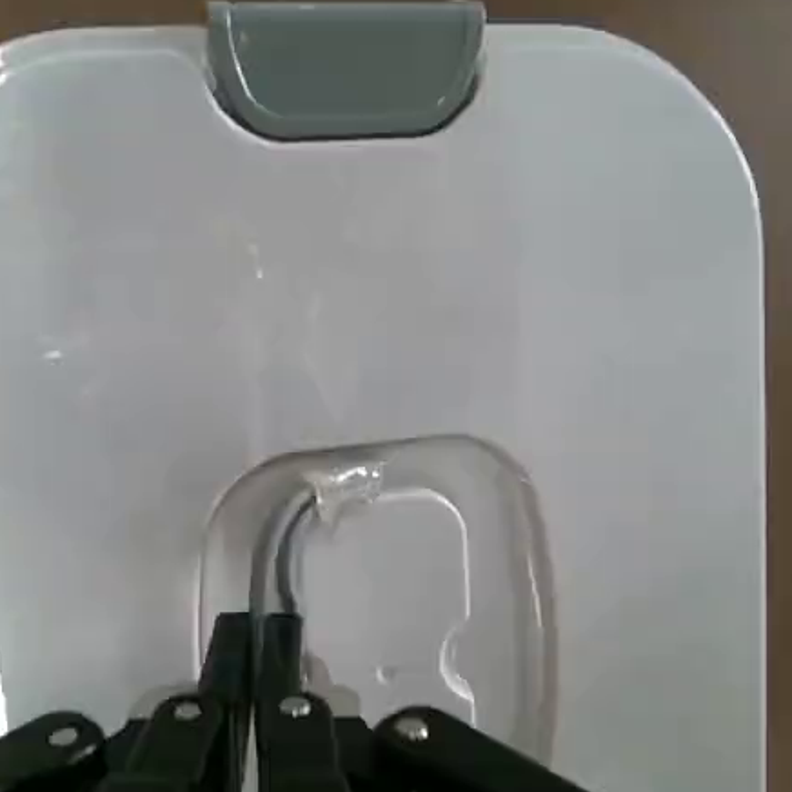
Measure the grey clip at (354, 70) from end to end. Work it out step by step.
Actual size ≈ 6.4 cm
Opposite edges: (211, 70), (478, 70)
Size in pixels = 478 - 211 = 267 px
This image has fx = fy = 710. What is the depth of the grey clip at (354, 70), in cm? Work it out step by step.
Distance = focal length * actual size / size in pixels = 710 * 6.4 / 267 = 17.0 cm
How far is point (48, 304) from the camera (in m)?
0.165
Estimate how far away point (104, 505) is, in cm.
17.3
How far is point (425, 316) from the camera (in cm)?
18.1
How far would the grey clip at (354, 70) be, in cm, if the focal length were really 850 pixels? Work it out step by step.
Distance = focal length * actual size / size in pixels = 850 * 6.4 / 267 = 20.4 cm
